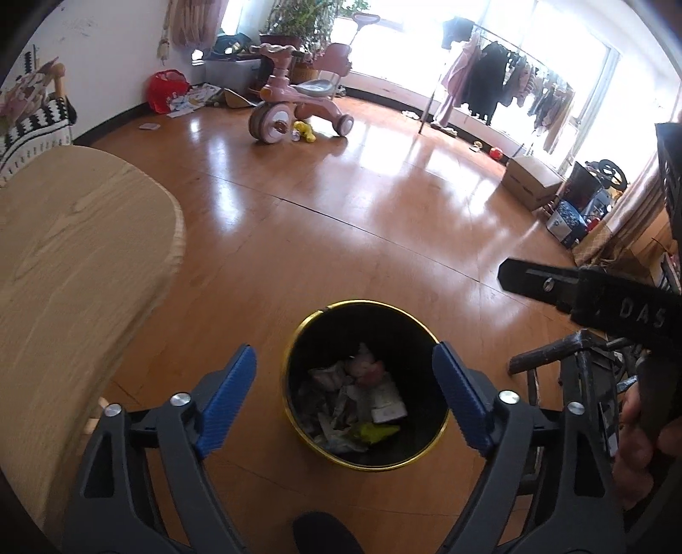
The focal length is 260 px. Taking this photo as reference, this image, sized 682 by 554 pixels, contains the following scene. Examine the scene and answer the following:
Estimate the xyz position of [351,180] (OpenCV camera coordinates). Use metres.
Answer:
(0.039, -0.428, 1.122)

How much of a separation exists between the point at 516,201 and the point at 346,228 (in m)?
1.632

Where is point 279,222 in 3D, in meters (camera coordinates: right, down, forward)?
(-0.207, -0.179, 0.836)

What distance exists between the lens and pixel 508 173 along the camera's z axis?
1.708 meters

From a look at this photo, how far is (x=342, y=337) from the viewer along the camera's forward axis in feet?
1.458

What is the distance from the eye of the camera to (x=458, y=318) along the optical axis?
763 mm

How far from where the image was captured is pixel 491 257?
104.4 centimetres

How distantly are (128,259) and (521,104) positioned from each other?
8.226ft

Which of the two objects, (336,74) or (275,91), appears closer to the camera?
(275,91)

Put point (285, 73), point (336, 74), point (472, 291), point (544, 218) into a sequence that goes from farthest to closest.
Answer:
point (544, 218) > point (336, 74) > point (285, 73) > point (472, 291)

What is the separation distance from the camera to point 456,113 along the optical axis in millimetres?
2255

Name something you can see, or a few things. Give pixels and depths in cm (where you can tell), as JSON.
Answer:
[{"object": "floor", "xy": [341, 213], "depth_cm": 94.5}, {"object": "counter", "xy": [77, 277]}, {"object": "bin", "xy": [368, 390], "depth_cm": 44.3}]

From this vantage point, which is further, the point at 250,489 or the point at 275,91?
the point at 275,91

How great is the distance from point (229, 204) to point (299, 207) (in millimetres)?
253

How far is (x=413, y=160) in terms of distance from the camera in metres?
1.508

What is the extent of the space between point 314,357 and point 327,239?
46.8 centimetres

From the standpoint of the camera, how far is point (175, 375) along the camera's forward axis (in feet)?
1.501

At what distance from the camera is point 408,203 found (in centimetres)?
112.8
